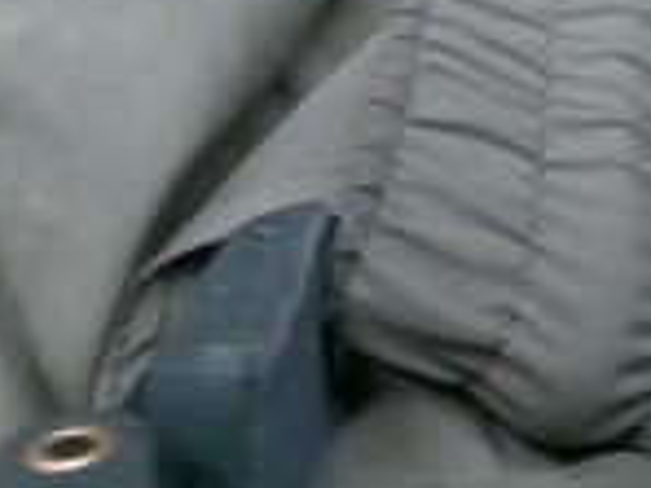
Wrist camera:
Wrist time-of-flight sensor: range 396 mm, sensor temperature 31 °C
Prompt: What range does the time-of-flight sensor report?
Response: The time-of-flight sensor reports a range of 396 mm.

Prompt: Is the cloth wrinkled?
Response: Yes, the cloth is wrinkled, with many gathers on the right.

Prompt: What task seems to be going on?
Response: The gripper seems to be handling a grey garment, perhaps to pick it up or fold it.

Prompt: Which has the larger depth value, the gathered waistband at column 604, row 63 or the spot at column 296, row 292? Answer in a sentence.
Response: Comparing the spot at column 296, row 292 and the gathered waistband at column 604, row 63, the more distant object is the gathered waistband at column 604, row 63.

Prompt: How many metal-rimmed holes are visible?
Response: Just one.

